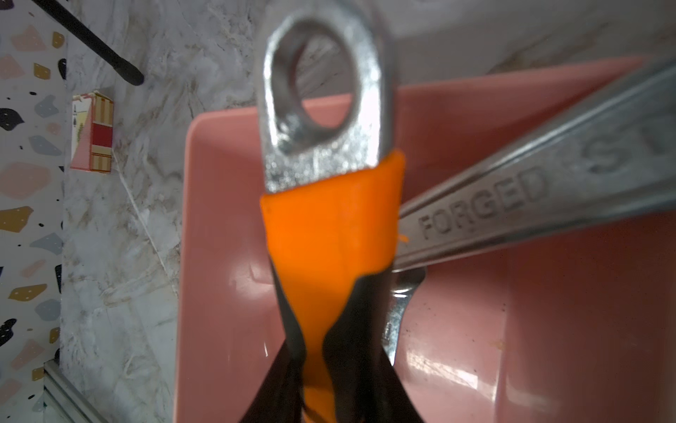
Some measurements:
Taking depth into account, the point at x=439, y=382 and the point at x=184, y=55 are 14 inches apart.
Measured from the camera, the farther of the point at x=84, y=189 and the point at x=439, y=382 is the point at x=84, y=189.
Between the point at x=144, y=56 and the point at x=431, y=385, the lens is nearest to the point at x=431, y=385.
Along the camera's viewing axis, the point at x=467, y=36 is 5 inches out.
From the viewpoint of this photo, the point at x=184, y=55 is 10 inches away.
Relative to the camera, the point at x=189, y=271 sits at a depth of 4 inches.
